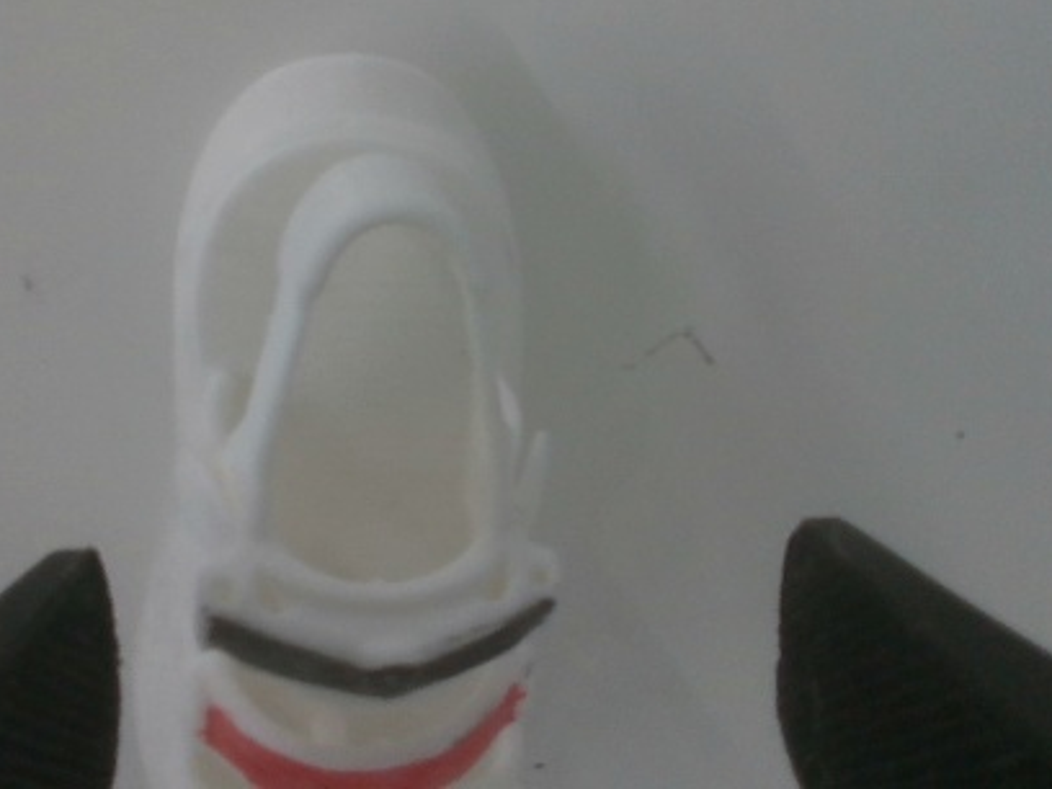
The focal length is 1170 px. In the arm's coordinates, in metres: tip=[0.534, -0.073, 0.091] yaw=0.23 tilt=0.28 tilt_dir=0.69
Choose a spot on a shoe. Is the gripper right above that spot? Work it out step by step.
Shoe: at (364, 480)
Where the gripper would land: (384, 491)
Error right in the picture ≈ -0.002 m
Error up in the picture ≈ -0.001 m
Picture right, in the arm's axes = (cos(yaw), sin(yaw)) = (cos(0.23), sin(0.23)) = (0.974, 0.228)
Picture up, in the arm's axes = (-sin(yaw), cos(yaw)) = (-0.228, 0.974)
Move = error right × picture right + error up × picture up = -0.002 × (0.974, 0.228) + (-0.001) × (-0.228, 0.974) = (-0.002, -0.001) m
New position = tip + move = (0.534, -0.073) + (-0.002, -0.001) = (0.532, -0.074) m
Distance to move = √((-0.002)² + (-0.001)²) = 0.002 m
Lined up (within 0.02 m)? 0.002 < 0.02, so yes
